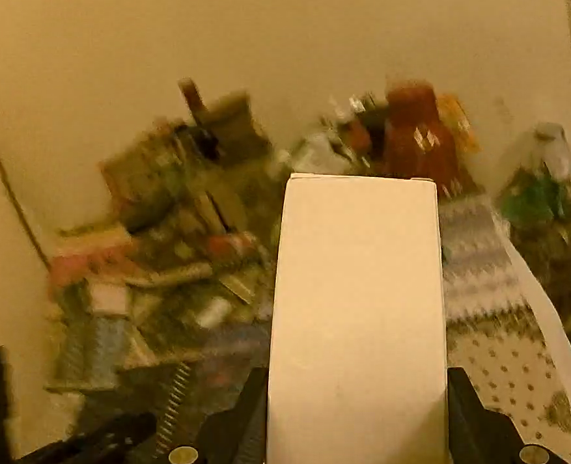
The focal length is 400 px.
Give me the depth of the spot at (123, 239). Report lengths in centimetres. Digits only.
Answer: 72.7
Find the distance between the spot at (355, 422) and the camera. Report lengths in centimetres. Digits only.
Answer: 10.2
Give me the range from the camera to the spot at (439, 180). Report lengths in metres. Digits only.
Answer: 0.489
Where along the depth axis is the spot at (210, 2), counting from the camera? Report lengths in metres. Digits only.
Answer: 0.704
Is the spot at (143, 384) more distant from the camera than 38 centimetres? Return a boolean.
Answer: True
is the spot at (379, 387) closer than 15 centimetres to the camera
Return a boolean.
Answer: True
